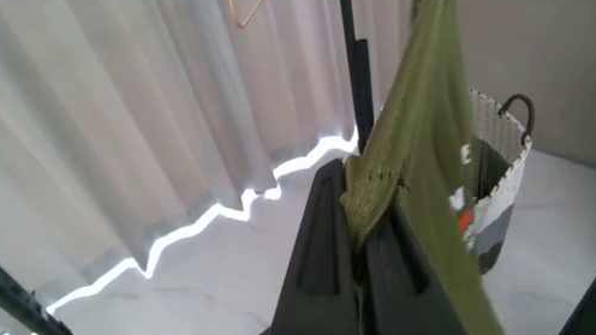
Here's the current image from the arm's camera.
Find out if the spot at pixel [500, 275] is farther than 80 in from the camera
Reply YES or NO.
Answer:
NO
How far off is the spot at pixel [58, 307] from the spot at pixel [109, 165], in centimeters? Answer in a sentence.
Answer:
The spot at pixel [58, 307] lies at a distance from the spot at pixel [109, 165] of about 53.9 cm.
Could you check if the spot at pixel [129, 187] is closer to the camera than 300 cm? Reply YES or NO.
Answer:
YES
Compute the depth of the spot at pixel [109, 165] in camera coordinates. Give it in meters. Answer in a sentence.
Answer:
The spot at pixel [109, 165] sits 1.269 m from the camera.
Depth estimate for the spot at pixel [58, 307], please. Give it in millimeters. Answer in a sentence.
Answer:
Measured from the camera, the spot at pixel [58, 307] is 1338 mm away.
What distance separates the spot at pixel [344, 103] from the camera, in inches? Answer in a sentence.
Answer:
The spot at pixel [344, 103] is at a depth of 66.7 in.
